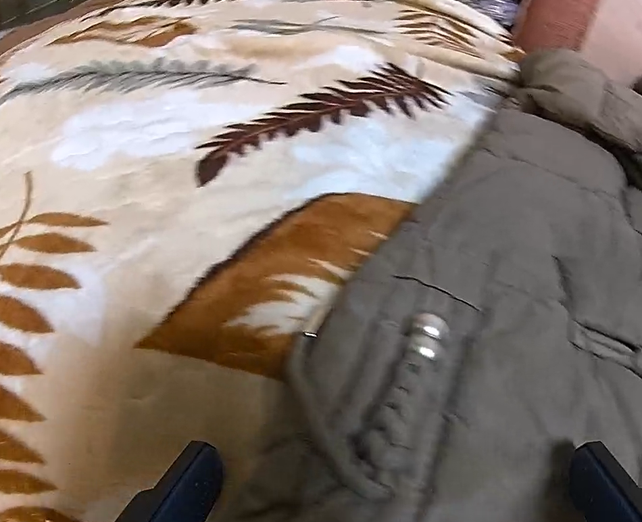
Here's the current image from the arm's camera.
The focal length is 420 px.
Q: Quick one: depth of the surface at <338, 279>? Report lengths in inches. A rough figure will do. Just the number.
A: 6
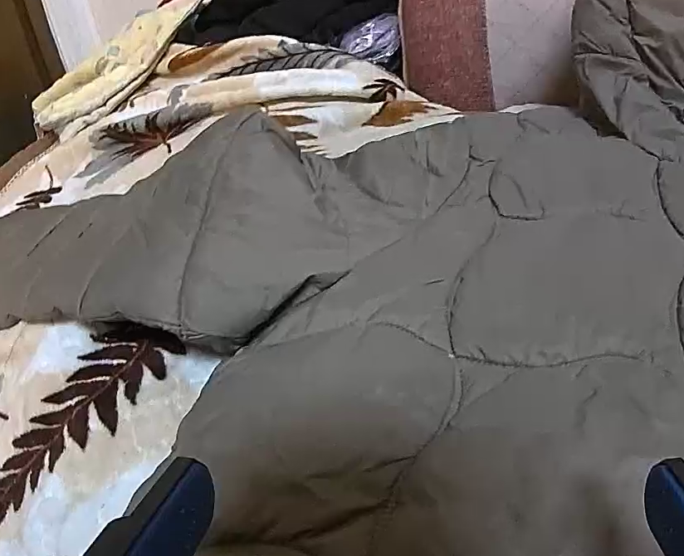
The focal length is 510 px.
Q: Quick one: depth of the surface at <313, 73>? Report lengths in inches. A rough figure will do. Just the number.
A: 19
